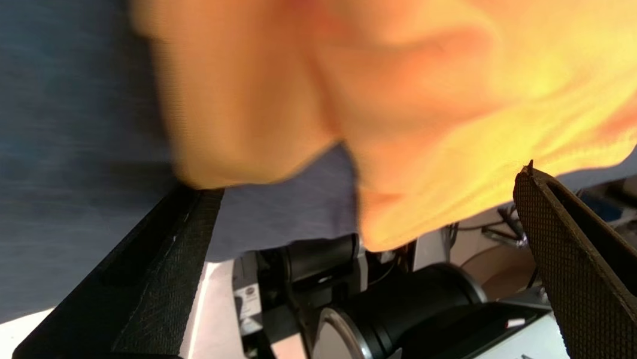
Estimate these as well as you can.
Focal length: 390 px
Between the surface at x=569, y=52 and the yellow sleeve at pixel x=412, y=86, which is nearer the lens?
the yellow sleeve at pixel x=412, y=86
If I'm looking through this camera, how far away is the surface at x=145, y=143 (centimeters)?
around 9.8 cm
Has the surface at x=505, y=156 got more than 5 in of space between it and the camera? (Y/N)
Y
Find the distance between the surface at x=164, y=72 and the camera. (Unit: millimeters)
around 87 mm
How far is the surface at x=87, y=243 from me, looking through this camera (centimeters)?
around 11.2 cm
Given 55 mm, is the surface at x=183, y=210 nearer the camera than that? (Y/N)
N
